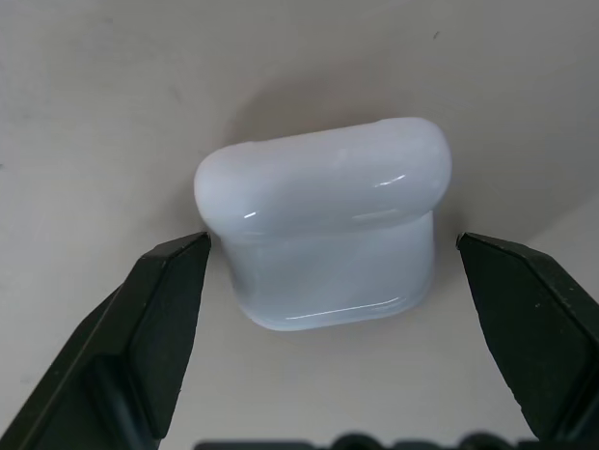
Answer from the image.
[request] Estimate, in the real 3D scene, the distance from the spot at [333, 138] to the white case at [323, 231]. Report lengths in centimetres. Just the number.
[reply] 1.9
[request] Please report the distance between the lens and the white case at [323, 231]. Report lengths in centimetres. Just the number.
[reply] 8.0
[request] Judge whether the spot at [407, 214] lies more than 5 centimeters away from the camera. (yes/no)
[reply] Yes
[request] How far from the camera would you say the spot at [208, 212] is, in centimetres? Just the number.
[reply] 7.7
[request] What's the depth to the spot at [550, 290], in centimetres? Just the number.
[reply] 6.7
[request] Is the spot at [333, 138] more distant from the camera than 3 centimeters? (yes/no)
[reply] Yes
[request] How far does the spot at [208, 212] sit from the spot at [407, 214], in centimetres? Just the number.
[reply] 4.0
